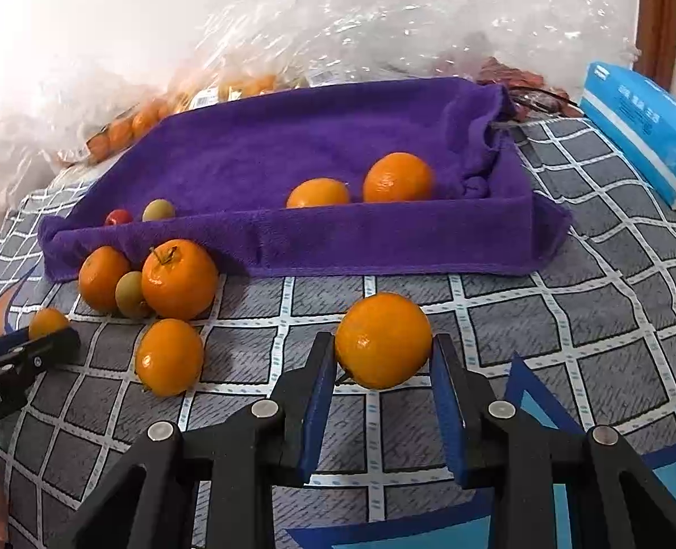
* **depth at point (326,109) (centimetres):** 31
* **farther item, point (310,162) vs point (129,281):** point (310,162)
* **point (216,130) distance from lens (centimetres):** 33
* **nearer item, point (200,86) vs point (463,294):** point (463,294)
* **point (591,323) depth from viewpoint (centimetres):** 12
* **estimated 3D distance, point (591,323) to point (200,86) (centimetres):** 47
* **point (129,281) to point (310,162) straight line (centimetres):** 16
